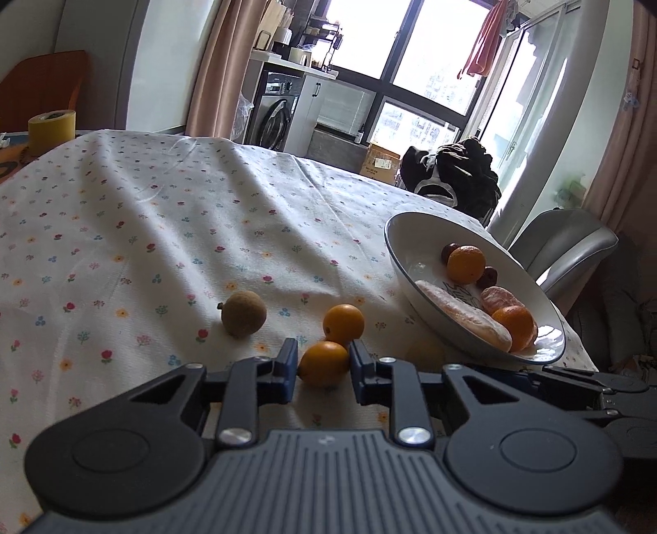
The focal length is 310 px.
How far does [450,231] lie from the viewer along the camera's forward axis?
327mm

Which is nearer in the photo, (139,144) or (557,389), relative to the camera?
(557,389)

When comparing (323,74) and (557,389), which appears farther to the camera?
(323,74)

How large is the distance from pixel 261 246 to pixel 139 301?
0.360 ft

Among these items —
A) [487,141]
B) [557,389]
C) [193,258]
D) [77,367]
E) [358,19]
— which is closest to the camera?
[77,367]

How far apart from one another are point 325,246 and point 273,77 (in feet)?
5.042

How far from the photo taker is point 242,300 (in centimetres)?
16.0

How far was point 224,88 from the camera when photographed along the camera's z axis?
0.986 metres

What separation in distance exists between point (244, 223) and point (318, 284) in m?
0.094

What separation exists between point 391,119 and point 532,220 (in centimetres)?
187.0

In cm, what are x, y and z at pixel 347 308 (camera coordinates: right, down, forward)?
(1.3, 2.0, 18.3)

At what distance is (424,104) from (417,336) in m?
2.715

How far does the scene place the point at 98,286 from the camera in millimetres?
151

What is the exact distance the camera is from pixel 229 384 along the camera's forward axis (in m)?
0.082

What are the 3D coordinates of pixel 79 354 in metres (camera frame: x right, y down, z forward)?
(-0.127, 0.041, 0.116)

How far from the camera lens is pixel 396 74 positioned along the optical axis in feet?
7.274

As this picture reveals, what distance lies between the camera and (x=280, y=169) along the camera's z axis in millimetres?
404

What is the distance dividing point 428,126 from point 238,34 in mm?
2058

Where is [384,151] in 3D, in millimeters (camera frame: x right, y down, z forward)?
(496, -1023, 2375)

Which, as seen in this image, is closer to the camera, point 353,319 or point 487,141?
point 353,319

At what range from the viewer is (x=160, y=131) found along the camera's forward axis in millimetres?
855

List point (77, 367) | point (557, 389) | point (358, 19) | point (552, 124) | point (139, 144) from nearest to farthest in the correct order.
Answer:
point (77, 367)
point (557, 389)
point (139, 144)
point (552, 124)
point (358, 19)

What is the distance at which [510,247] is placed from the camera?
3.758 ft
